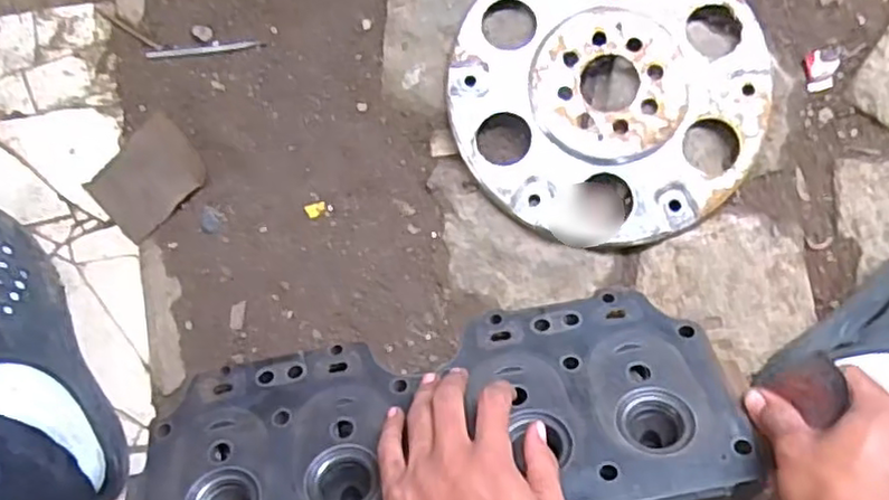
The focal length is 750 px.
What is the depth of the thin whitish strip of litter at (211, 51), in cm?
67.7
